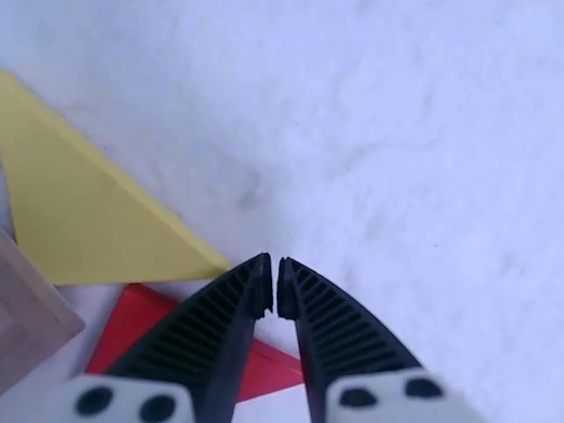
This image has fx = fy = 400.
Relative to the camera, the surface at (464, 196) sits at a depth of 13.4 centimetres.
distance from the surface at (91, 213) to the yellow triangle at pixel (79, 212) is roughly 0.4 centimetres
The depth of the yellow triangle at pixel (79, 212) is 12.6 centimetres.
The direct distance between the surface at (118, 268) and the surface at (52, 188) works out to 3.2 centimetres.
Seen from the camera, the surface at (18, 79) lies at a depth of 12.7 centimetres.
